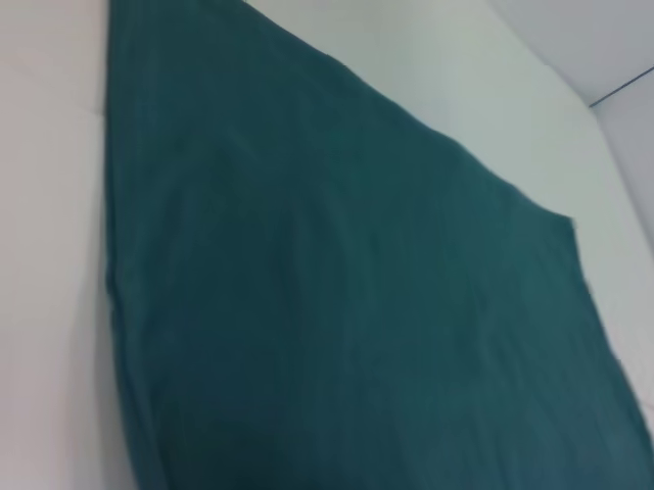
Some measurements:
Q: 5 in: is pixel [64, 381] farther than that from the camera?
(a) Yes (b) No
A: a
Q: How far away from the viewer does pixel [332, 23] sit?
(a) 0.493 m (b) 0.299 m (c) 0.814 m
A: a
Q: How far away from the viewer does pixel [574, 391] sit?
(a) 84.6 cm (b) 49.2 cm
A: b
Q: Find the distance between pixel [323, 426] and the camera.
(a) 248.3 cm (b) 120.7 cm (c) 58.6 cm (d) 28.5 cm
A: d
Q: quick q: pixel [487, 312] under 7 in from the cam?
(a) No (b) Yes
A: a
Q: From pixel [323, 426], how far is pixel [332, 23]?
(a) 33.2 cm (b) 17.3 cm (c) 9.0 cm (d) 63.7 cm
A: a
